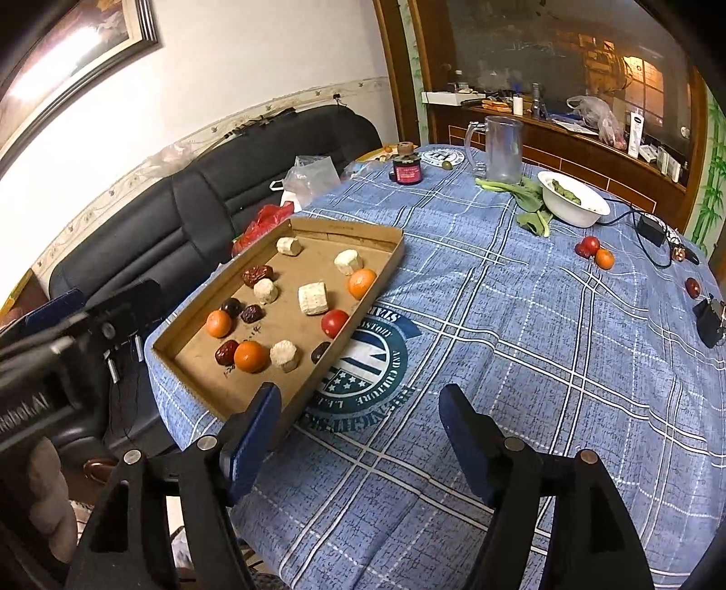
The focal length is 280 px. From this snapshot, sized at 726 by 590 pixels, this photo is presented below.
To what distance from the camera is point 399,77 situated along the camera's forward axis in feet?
3.609

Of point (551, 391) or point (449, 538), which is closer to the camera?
point (449, 538)

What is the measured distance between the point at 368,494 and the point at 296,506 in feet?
0.195

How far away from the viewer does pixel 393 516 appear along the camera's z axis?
0.169 metres

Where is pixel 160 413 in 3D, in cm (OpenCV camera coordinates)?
(-24.8, 12.6, 26.8)

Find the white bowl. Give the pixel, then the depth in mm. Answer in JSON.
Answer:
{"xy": [573, 204], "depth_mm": 320}

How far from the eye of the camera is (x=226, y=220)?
1029 millimetres

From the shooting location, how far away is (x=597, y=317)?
24.8cm

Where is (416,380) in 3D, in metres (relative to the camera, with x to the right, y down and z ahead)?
(0.054, 0.063, 0.252)

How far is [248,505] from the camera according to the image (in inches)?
7.15

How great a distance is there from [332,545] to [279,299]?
0.283 meters

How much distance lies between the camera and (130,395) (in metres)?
0.761

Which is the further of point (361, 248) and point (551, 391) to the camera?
point (361, 248)

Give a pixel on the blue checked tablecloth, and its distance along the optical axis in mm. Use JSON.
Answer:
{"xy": [522, 354], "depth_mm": 245}

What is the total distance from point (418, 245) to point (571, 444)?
12.57 inches

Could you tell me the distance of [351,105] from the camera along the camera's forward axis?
129.5cm

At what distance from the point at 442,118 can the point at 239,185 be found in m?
0.993

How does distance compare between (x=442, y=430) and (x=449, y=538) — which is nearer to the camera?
(x=449, y=538)

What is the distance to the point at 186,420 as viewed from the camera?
246 mm
